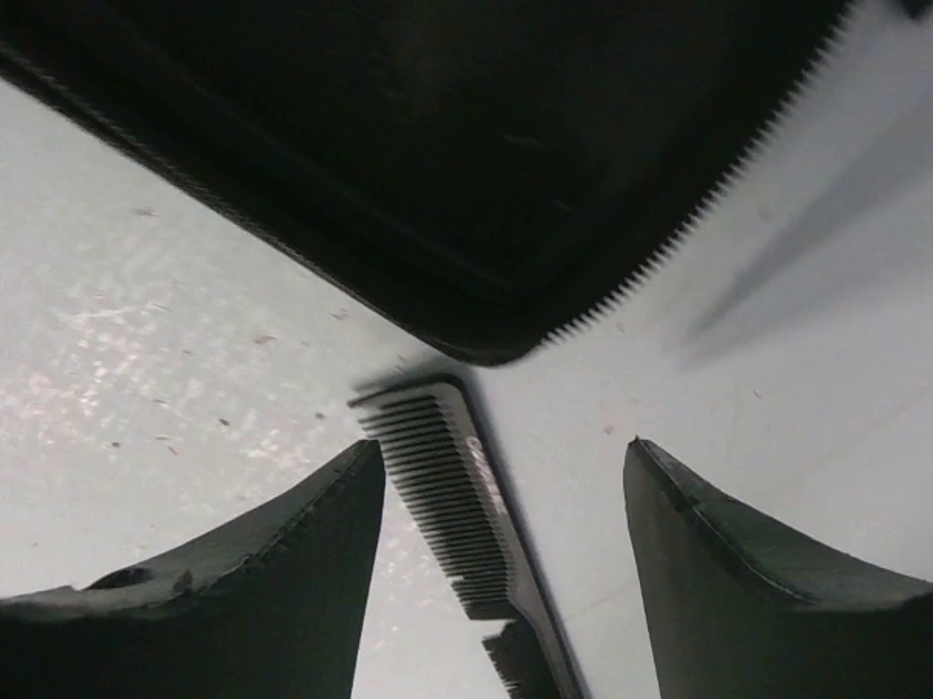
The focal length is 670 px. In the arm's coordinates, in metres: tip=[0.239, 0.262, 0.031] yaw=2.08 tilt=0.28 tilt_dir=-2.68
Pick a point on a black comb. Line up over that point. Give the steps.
Black comb: at (415, 417)
Where the gripper would land: (502, 401)
Offset right in the image ≈ -0.022 m
Offset up in the image ≈ -0.005 m
Image right, in the arm's axes = (cos(yaw), sin(yaw)) = (cos(2.08), sin(2.08)) = (-0.487, 0.873)
Image up, in the arm's axes = (-sin(yaw), cos(yaw)) = (-0.873, -0.487)
Move = offset right × image right + offset up × image up = -0.022 × (-0.487, 0.873) + (-0.005) × (-0.873, -0.487) = (0.015, -0.017) m
Target = tip + move = (0.239, 0.262) + (0.015, -0.017) = (0.254, 0.245) m
Length of the move = √(0.015² + (-0.017)²) = 0.023 m
Lined up to begin with (within 0.02 m)? 0.023 ≥ 0.02, so no
